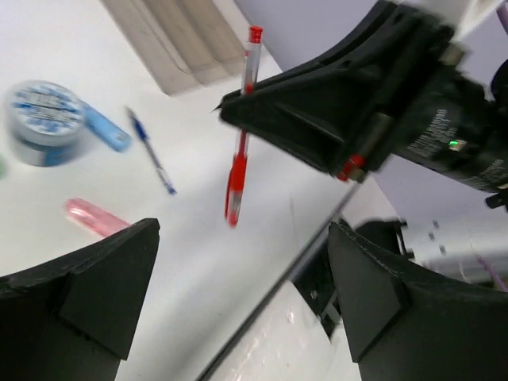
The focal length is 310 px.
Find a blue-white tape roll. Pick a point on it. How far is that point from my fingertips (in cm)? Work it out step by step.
Where the fingertips would meet: pixel (241, 228), depth ≈ 14.9 cm
Blue-white tape roll: pixel (44, 113), depth ≈ 29.8 cm
Ahead = object depth - fingertip depth = 29.8 - 14.9 = 14.9 cm
Right of the fingertips ≈ -19.6 cm
Down from the fingertips ≈ -9.4 cm
Straight-line distance = sqrt(ahead^2 + right^2 + down^2) = sqrt(14.9^2 + (-19.6)^2 + (-9.4)^2) = 26.4 cm
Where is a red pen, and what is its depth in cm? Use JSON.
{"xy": [252, 51], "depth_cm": 17.6}
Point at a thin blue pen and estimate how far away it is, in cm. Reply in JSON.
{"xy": [138, 127], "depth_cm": 42.9}
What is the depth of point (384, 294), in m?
0.084
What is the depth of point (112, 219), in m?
0.357
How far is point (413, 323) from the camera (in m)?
0.068
